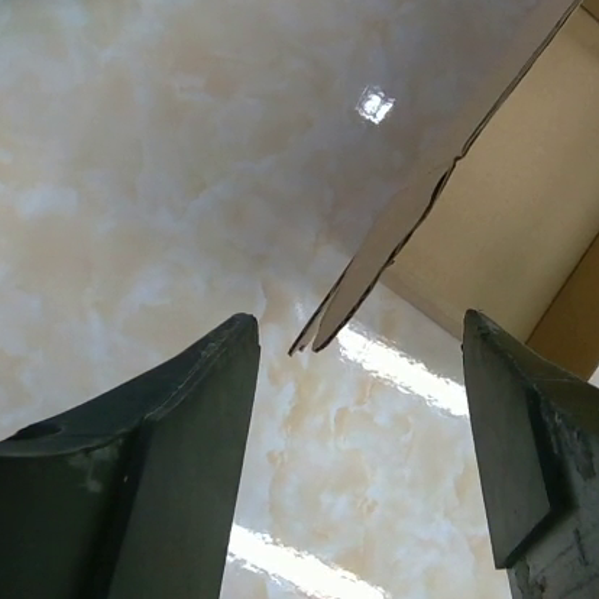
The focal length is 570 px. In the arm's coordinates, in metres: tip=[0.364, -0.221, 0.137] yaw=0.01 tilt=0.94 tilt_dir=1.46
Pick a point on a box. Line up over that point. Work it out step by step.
Box: pixel (541, 219)
Going straight down, the gripper lands at: (321, 310)
Offset right in the image ≈ 0.112 m
Offset up in the image ≈ 0.044 m
Image right, in the arm's axes = (cos(yaw), sin(yaw)) = (cos(0.01), sin(0.01)) = (1.000, 0.010)
Image up, in the arm's axes = (-sin(yaw), cos(yaw)) = (-0.010, 1.000)
Move = offset right × image right + offset up × image up = 0.112 × (1.000, 0.010) + 0.044 × (-0.010, 1.000) = (0.112, 0.045) m
Goal = tip + move = (0.364, -0.221) + (0.112, 0.045) = (0.476, -0.176) m
Distance to move = √(0.112² + 0.045²) = 0.121 m
Lined up before moving (within 0.02 m)? 0.121 ≥ 0.02, so no
